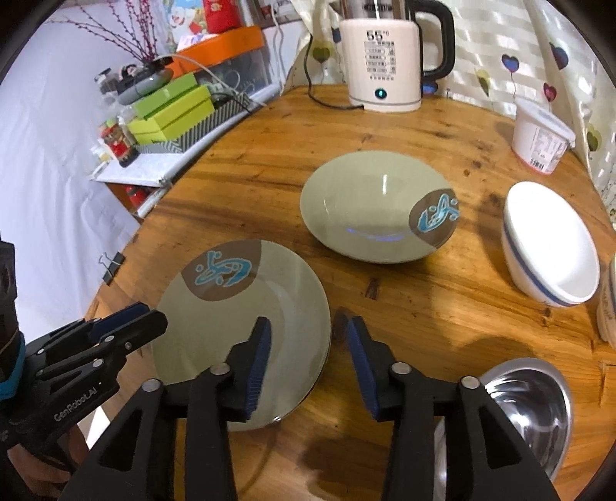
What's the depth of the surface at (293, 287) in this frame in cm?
About 17.2 cm.

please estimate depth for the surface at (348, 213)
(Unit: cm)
About 21.2 cm.

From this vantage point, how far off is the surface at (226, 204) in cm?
About 26.8 cm.

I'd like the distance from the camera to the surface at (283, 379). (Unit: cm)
About 13.7 cm.

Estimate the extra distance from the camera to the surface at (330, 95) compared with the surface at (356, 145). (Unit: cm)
About 13.6 cm.

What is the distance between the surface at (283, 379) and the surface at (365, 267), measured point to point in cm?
About 10.7 cm.

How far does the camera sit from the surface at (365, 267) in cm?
About 18.9 cm.

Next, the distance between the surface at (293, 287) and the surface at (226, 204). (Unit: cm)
About 15.7 cm.

